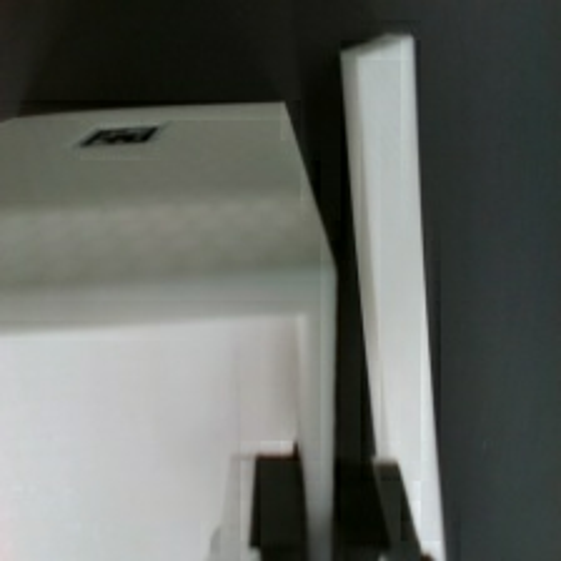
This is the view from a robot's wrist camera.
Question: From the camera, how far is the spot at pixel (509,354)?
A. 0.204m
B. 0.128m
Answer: A

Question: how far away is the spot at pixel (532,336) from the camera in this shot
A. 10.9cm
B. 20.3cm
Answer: B

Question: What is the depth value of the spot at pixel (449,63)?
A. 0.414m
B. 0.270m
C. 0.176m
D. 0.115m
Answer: C

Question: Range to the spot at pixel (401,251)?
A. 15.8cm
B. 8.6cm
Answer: A

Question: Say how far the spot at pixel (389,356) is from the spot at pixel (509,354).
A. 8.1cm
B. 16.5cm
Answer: A

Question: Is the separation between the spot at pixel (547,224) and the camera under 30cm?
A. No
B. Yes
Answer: B

